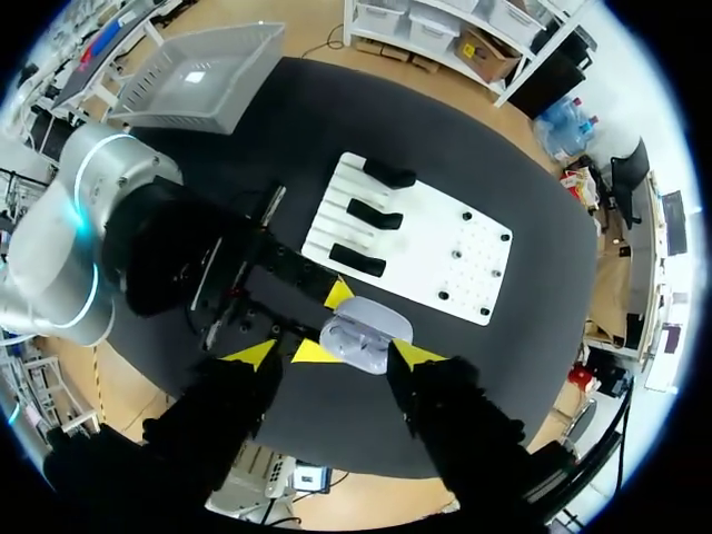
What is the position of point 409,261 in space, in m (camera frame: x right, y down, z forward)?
(0.089, 0.003, 0.304)

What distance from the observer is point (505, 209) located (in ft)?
1.038

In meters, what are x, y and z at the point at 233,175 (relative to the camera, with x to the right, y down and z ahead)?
(-0.162, -0.126, 0.308)

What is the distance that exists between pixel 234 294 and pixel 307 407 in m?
0.250

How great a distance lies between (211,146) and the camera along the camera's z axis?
0.309 meters

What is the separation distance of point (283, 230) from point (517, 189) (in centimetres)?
40.0

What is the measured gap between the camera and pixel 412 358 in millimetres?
87

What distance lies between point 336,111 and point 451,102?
51.98 inches

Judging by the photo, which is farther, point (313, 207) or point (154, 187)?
point (313, 207)

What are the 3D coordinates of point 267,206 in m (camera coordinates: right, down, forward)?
(-0.049, -0.035, 0.148)

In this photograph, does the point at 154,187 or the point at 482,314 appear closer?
the point at 154,187

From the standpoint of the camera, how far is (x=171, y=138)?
1.008 ft

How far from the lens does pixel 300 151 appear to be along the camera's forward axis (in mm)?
312

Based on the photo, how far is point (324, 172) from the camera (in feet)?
1.023

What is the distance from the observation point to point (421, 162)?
316 mm

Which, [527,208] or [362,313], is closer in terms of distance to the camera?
[362,313]

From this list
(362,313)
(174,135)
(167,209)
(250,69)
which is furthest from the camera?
(174,135)

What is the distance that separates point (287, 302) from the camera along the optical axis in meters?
0.302

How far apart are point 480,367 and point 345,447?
255 millimetres

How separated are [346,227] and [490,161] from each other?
278mm

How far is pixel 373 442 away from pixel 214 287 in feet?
1.139

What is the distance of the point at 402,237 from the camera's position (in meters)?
0.304

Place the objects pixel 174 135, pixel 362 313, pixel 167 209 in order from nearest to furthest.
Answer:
1. pixel 167 209
2. pixel 362 313
3. pixel 174 135
